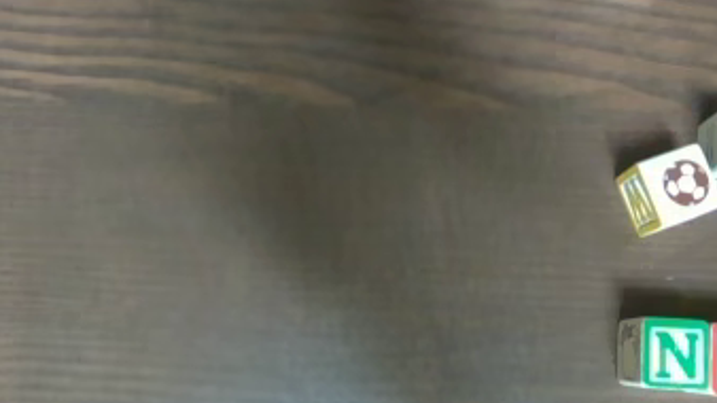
Query: Estimate the real-world distance between the surface at (200, 365) and the surface at (208, 391).
Result: 1.2 centimetres.
Query: I'm wondering how far the surface at (499, 382) is from the surface at (83, 242).
Result: 19.7 centimetres.
Query: Check whether the distance from the camera to the surface at (83, 242) exceeds 60 centimetres.
Result: No.
Query: What's the distance from my viewpoint to the surface at (412, 391)?
Result: 30.1 centimetres.
Query: Please tell me the depth of the surface at (208, 391) as seen from the camera.
Result: 30.4 centimetres.
